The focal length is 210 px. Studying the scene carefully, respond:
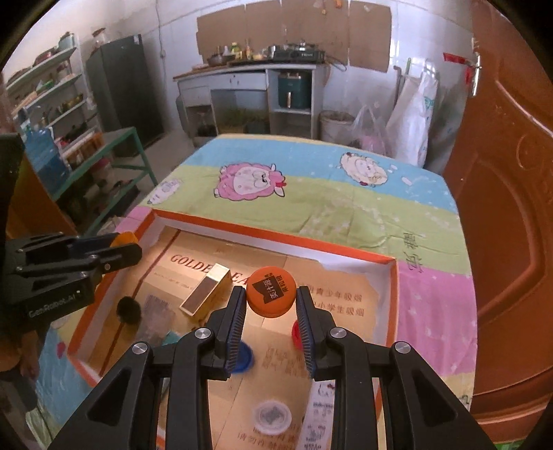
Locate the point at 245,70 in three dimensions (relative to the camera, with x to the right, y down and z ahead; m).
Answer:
(-0.193, -1.197, 1.187)

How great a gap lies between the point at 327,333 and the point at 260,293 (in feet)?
0.159

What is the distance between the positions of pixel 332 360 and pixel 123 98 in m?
2.709

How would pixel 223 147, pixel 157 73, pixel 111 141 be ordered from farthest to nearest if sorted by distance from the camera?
1. pixel 157 73
2. pixel 111 141
3. pixel 223 147

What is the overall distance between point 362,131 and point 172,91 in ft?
7.421

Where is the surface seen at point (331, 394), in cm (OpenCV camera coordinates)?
(4.6, 12.1, 12.7)

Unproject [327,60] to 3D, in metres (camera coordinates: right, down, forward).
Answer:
(0.441, -1.414, 1.226)

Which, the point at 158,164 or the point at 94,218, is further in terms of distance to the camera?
the point at 158,164

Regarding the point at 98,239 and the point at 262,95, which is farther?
the point at 262,95

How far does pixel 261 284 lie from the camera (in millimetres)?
121

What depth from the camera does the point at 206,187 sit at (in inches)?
13.07

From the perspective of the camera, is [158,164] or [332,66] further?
[158,164]

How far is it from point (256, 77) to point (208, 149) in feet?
3.880

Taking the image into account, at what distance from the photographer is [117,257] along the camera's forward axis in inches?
5.19

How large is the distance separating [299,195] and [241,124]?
1554 mm

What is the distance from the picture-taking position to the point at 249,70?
115.1 cm

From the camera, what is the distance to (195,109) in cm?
160.9

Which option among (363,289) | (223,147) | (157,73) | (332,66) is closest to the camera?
(363,289)

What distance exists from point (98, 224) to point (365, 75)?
227.9cm

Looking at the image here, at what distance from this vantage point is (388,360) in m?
0.063

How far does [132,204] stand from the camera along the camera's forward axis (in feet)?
4.514

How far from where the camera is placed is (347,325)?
17.3 cm

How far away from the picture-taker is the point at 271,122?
1466mm
